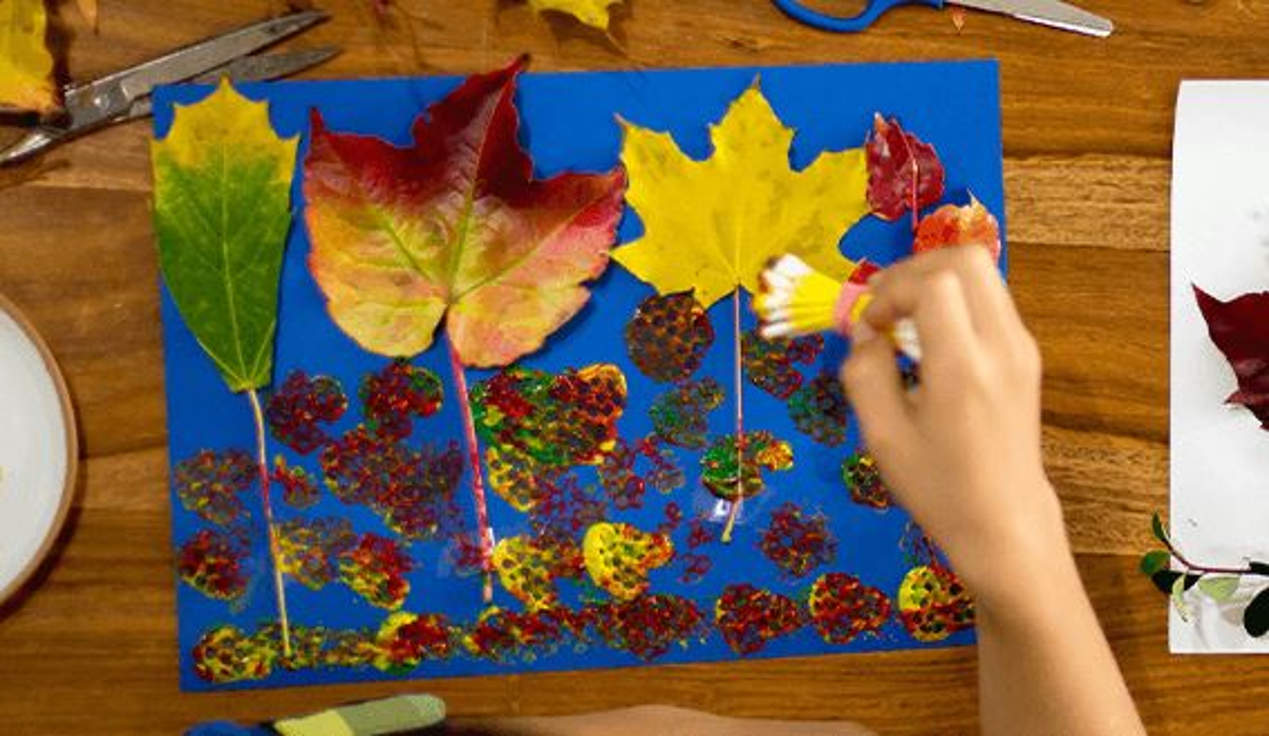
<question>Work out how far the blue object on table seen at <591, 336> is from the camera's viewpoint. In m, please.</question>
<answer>about 0.658 meters</answer>
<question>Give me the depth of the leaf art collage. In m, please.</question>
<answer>about 0.657 meters</answer>
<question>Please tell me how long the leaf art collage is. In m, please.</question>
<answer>about 0.296 meters</answer>
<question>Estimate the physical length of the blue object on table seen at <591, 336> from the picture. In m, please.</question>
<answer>about 0.326 meters</answer>
